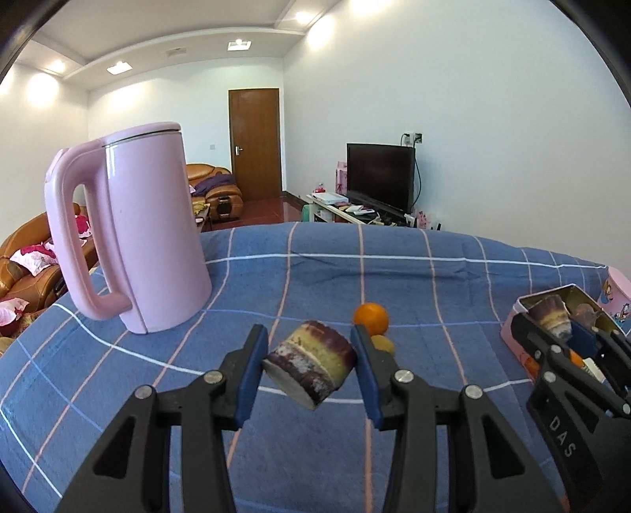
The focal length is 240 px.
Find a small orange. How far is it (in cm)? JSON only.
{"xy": [371, 314], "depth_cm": 21.6}
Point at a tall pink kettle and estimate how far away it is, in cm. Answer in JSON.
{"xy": [132, 171], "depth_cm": 16.0}
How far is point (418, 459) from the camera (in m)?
0.041
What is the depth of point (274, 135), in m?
3.768
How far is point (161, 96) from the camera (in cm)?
265.2
